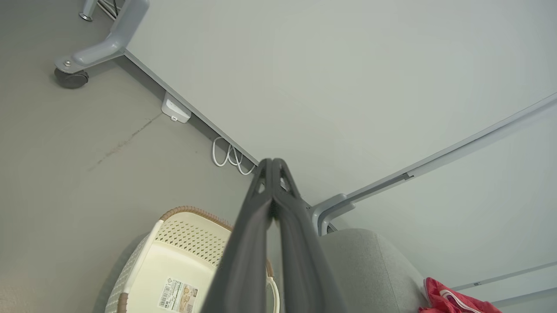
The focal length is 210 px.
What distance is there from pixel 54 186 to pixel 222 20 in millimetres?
527

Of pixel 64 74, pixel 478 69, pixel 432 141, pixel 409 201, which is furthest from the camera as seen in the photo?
pixel 409 201

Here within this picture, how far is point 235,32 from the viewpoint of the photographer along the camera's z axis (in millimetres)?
564

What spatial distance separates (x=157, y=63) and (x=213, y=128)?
0.849 ft

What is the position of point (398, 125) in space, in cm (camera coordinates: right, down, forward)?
(39.9, -8.0, 69.1)

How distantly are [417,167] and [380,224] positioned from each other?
36.7 centimetres

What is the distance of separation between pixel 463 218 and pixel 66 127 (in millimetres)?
1441

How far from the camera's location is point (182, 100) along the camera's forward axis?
27.43 inches

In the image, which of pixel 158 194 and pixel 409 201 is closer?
pixel 158 194

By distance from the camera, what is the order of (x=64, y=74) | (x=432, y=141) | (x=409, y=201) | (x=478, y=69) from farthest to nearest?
1. (x=409, y=201)
2. (x=432, y=141)
3. (x=478, y=69)
4. (x=64, y=74)

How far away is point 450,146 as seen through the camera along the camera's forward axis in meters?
0.724

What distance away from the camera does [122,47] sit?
0.595 m

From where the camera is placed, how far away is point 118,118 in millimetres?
569

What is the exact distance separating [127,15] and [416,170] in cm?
105.8

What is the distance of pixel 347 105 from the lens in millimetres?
663

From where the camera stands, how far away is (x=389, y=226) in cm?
100.6

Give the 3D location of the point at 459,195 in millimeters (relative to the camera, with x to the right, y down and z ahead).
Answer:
(751, 189, 843)

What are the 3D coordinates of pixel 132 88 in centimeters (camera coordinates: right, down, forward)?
(-45.3, -19.1, 65.5)

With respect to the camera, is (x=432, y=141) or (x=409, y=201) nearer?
(x=432, y=141)

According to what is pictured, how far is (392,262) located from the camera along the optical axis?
582 millimetres

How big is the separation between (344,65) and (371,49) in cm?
7.8

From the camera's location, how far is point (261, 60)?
60.2 cm

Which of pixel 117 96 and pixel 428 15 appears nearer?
pixel 428 15
